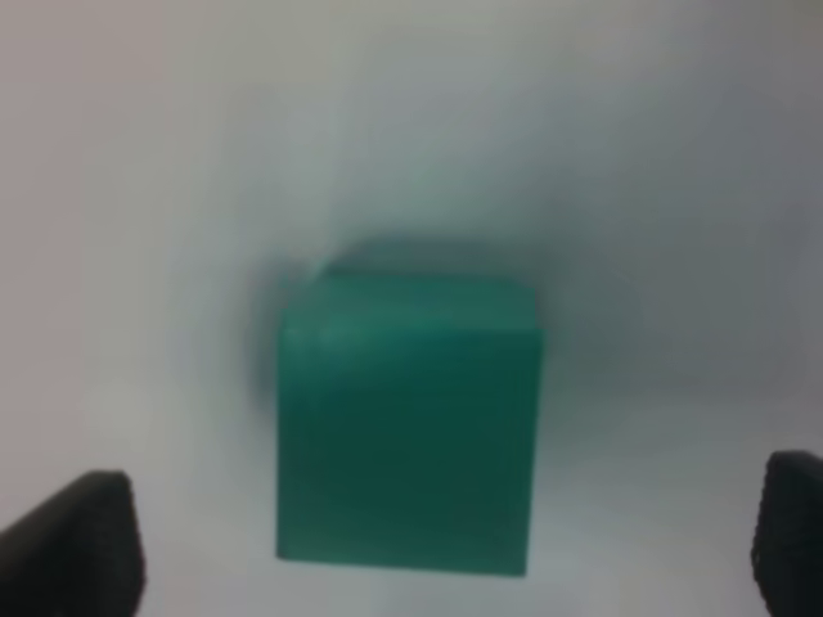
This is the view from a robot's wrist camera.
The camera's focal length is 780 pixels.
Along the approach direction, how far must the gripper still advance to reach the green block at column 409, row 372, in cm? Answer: Around 0.9cm.
